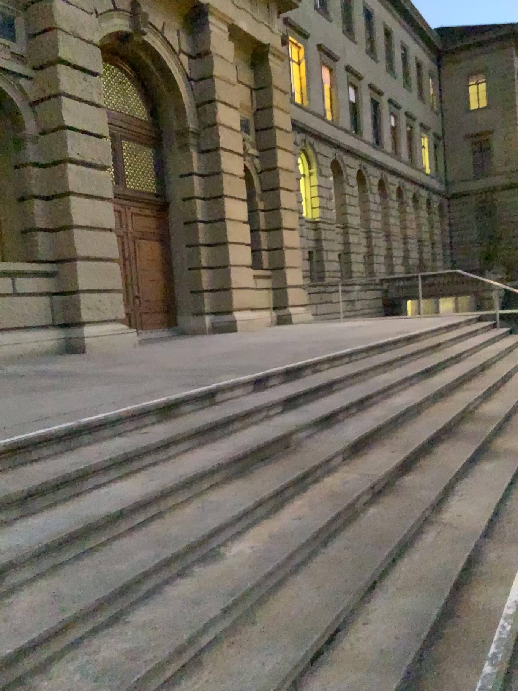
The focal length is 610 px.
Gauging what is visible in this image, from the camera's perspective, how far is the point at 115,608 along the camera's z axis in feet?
7.50

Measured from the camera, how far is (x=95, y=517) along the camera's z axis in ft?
8.87

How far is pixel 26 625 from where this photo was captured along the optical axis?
6.57ft

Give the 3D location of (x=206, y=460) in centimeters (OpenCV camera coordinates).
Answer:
(-30, 66, 349)

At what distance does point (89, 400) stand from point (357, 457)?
73.3 inches

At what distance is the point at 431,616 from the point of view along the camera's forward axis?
2.74 metres

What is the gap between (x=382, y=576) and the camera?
3006 millimetres

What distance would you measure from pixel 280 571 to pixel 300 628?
406 mm

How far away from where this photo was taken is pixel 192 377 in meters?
4.70

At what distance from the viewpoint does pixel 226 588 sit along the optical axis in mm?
2483

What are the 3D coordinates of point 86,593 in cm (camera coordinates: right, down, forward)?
(-64, 93, 228)

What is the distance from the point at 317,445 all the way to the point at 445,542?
101 cm

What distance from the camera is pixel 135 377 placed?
187 inches

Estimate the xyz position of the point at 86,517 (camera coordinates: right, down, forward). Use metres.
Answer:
(-0.76, 0.75, 2.67)

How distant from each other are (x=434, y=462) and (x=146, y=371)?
2.35 m

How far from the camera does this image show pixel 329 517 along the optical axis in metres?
3.37

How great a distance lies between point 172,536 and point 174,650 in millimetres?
627

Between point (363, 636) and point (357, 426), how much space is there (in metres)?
2.01
